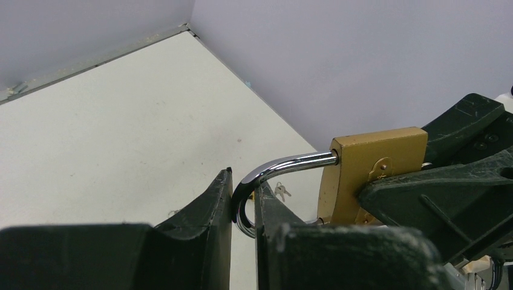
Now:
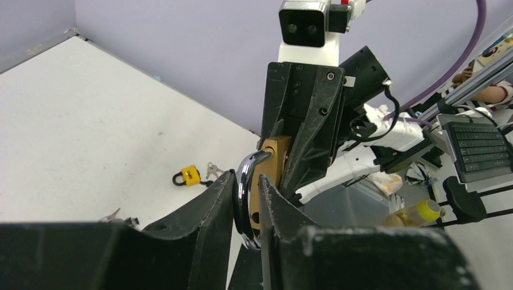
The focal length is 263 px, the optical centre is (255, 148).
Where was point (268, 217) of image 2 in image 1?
on the gripper
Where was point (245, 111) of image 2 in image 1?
[325, 137]
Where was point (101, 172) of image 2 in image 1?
[179, 166]
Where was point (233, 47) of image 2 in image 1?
[333, 70]
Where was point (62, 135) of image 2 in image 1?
[155, 122]
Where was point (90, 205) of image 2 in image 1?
[163, 195]
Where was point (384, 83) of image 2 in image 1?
moved
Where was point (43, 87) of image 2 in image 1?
[150, 74]
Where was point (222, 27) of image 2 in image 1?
[329, 48]
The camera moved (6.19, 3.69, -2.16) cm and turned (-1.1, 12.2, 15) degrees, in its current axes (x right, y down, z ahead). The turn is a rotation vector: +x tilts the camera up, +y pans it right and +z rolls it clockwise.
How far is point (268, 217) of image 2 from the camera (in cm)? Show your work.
Match in image 1: it moves with the camera, so can't triangulate
Depth by eye ≈ 8.3 cm
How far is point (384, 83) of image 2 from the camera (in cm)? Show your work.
Match in image 1: it moved, so can't triangulate
Depth by eye ≈ 29.1 cm
